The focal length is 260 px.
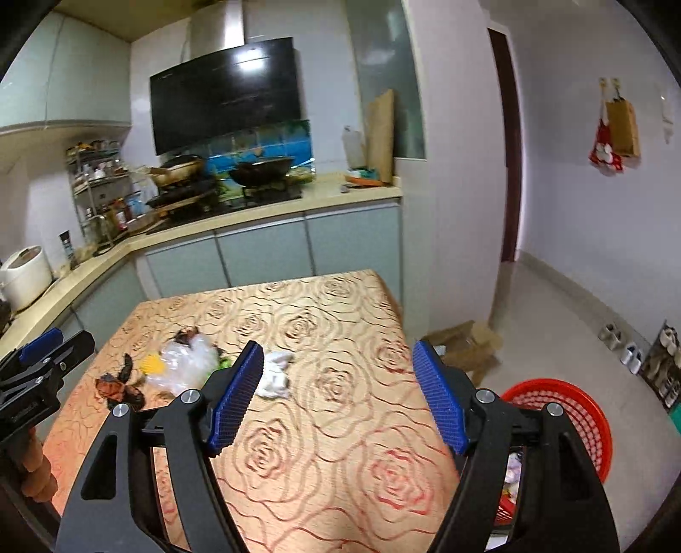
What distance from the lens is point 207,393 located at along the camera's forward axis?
0.07 m

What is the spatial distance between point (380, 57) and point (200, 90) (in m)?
0.92

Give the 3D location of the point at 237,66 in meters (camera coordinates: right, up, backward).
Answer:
(-0.525, 1.109, -0.950)

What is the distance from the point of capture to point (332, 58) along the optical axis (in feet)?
3.59

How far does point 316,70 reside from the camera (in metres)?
1.12

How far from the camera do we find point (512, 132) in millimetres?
1451

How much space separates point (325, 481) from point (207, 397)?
208 millimetres

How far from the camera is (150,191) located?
119.8cm

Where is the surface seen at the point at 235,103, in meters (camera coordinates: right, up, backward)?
(-0.534, 0.912, -1.058)

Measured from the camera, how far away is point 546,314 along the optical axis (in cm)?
125.9

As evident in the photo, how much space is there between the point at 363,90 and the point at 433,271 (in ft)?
3.43

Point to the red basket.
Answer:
(566, 409)

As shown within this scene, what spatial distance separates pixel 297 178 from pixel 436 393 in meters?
1.44

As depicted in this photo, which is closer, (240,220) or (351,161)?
(240,220)

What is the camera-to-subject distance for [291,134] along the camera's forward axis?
1283 mm

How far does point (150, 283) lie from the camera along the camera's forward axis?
96.1 centimetres

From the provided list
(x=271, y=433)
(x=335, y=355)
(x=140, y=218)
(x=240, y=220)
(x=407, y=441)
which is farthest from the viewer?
(x=140, y=218)

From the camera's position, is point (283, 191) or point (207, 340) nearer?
point (207, 340)
